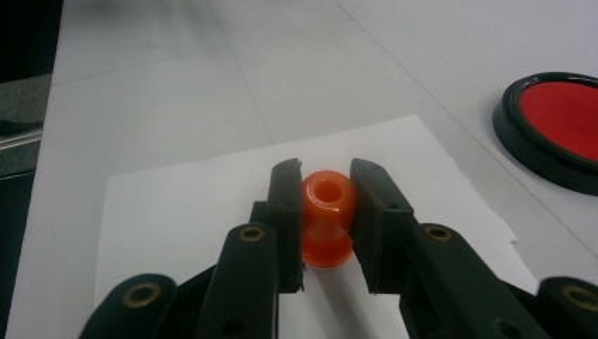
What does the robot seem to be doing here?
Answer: Stamping a sheet of paper
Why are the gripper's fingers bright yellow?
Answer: The gripper's fingers aren't yellow; they are black.
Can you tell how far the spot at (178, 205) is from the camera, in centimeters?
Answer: Estimated at 12.8 centimeters.
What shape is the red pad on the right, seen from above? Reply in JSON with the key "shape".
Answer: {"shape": "round"}
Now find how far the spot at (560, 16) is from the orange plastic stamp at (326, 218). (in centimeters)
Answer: My estimate is 25.9 centimeters.
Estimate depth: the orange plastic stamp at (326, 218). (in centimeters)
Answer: Looks like 7.9 centimeters.
